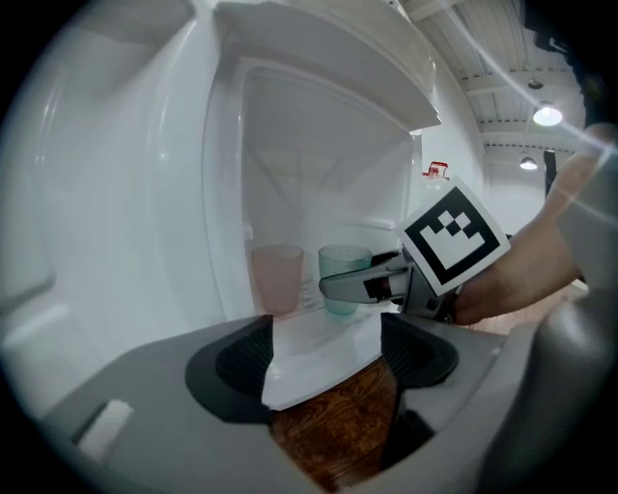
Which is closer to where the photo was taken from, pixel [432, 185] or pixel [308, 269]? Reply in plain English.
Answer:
Going with pixel [308, 269].
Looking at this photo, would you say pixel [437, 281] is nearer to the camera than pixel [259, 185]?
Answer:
Yes.
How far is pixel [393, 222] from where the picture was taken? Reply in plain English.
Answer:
23.0 cm.
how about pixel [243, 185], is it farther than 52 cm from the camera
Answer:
No.
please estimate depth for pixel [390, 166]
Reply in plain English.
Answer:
The depth is 21.5 cm.
